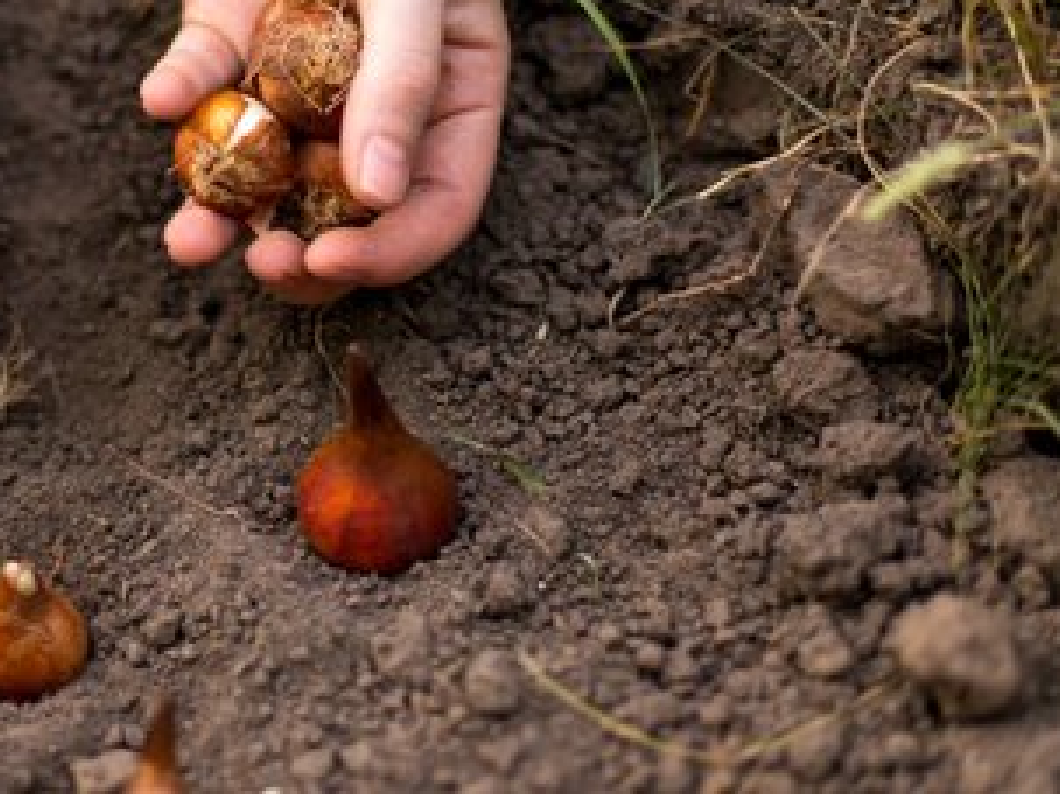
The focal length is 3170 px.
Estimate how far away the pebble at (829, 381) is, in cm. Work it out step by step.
Edge pixels: (770, 388), (875, 388)
Physical span: about 2.2 cm
Apparent span = 875 - 770 = 105 px
Distance = focal length * physical span / apparent span = 3170 * 2.2 / 105 = 66.4 cm
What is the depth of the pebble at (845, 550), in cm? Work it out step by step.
Edge pixels: (771, 550), (900, 550)
Physical span: about 2.5 cm
Apparent span = 900 - 771 = 129 px
Distance = focal length * physical span / apparent span = 3170 * 2.5 / 129 = 61.4 cm
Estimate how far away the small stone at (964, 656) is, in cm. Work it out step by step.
Edge pixels: (888, 650), (1021, 650)
Physical span: about 2.5 cm
Apparent span = 1021 - 888 = 133 px
Distance = focal length * physical span / apparent span = 3170 * 2.5 / 133 = 59.6 cm
